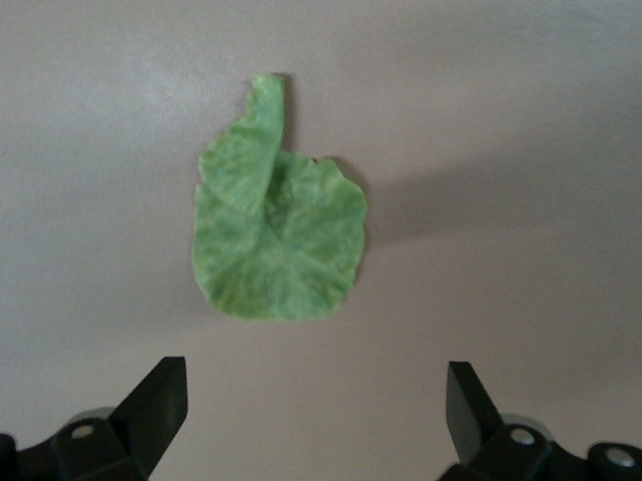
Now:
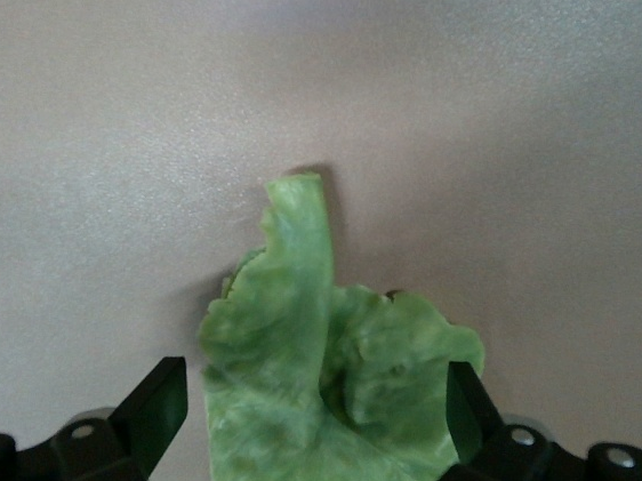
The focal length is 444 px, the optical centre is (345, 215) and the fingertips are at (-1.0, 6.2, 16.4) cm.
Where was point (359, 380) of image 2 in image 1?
[290, 211]
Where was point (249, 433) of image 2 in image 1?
[219, 234]
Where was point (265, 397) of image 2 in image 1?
[231, 212]
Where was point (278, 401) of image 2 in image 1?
[239, 213]
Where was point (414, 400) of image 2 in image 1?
[319, 229]
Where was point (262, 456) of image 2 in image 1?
[224, 248]
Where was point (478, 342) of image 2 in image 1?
[363, 198]
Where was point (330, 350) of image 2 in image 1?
[276, 189]
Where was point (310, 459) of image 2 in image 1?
[253, 256]
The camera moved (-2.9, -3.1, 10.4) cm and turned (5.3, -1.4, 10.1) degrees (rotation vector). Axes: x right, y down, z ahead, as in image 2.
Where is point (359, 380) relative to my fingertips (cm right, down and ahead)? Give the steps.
Same point in image 1: (290, 211)
Lens distortion: small
Corrected for the turn = (290, 211) rotated by (-5.3, 1.4, -10.1) degrees = (304, 261)
Disparity in y = 261 − 380 = -119 px
Pixels from centre = 261 − 215 = 46 px
Depth = (focal length × move down − pixels from centre × move ahead) ÷ disparity = (444 × (-3.1) − 46 × 10.4) ÷ (-119) = (-1376.4 − 478.4) ÷ (-119) = -1854.8 ÷ (-119) = 15.6 cm
Right of the camera = (x − centre x) × depth ÷ focal length = (359 − 345) × 15.6 ÷ 444 = 0.5 cm
Down from the camera = (y − centre y) × depth ÷ focal length = (380 − 215) × 15.6 ÷ 444 = 5.8 cm
Offset = (right, down, depth) − fingertips = (0.5, 5.8, 15.6) − (-1.0, 6.2, 16.4) = (1.5, -0.4, -0.8) cm
Between the fingers? yes
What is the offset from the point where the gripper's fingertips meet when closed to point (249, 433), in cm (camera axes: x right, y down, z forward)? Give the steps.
Same point in image 1: (219, 234)
Lens distortion: small
Corrected for the turn = (219, 234) rotated by (-5.3, 1.4, -10.1) degrees = (238, 296)
Disparity in y = 296 − 433 = -137 px
Pixels from centre = 296 − 215 = 81 px
Depth = (focal length × move down − pixels from centre × move ahead) ÷ disparity = (444 × (-3.1) − 81 × 10.4) ÷ (-137) = (-1376.4 − 842.4) ÷ (-137) = -2218.8 ÷ (-137) = 16.2 cm
Right of the camera = (x − centre x) × depth ÷ focal length = (249 − 345) × 16.2 ÷ 444 = -3.5 cm
Down from the camera = (y − centre y) × depth ÷ focal length = (433 − 215) × 16.2 ÷ 444 = 8.0 cm
Offset = (right, down, depth) − fingertips = (-3.5, 8.0, 16.2) − (-1.0, 6.2, 16.4) = (-2.5, 1.8, -0.2) cm
Between the fingers? maybe
